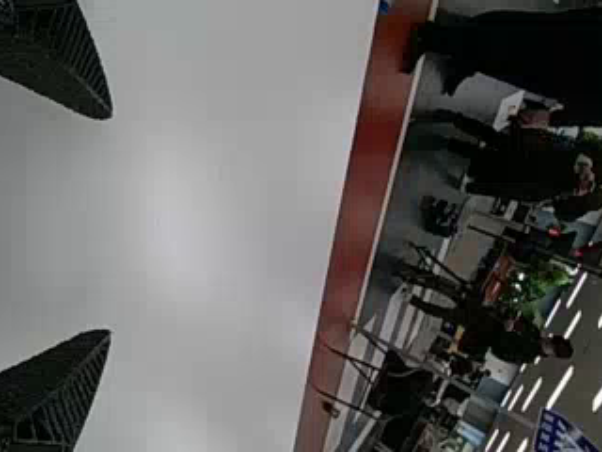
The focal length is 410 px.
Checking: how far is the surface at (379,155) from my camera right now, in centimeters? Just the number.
272.9
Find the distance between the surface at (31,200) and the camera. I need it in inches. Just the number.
7.8
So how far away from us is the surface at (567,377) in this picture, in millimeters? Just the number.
6839
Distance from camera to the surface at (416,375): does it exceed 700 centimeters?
No
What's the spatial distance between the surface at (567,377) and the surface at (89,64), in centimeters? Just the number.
837.9
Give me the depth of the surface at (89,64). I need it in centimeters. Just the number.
15.2
